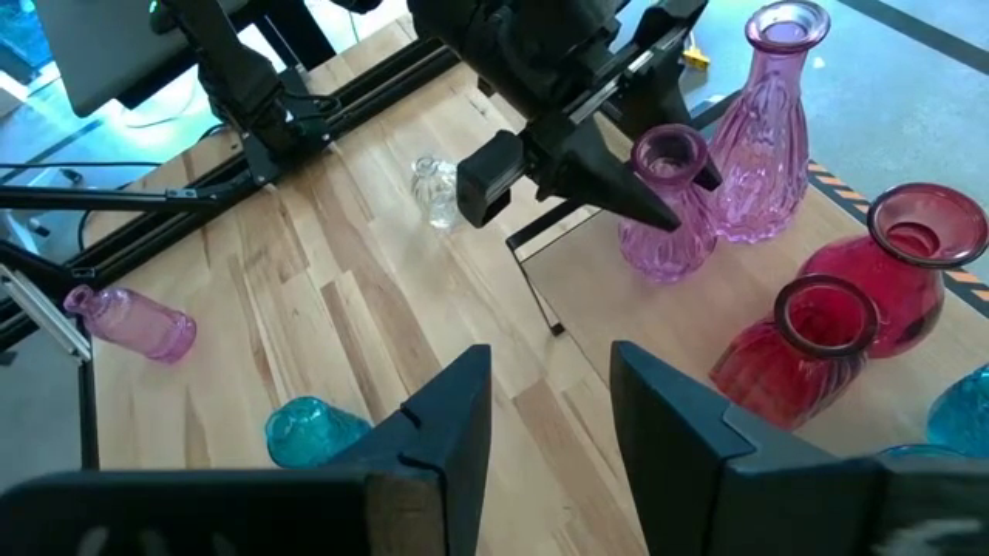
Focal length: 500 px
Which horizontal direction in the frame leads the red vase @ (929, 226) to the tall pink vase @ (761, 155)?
left

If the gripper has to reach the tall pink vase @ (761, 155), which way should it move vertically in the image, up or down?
up

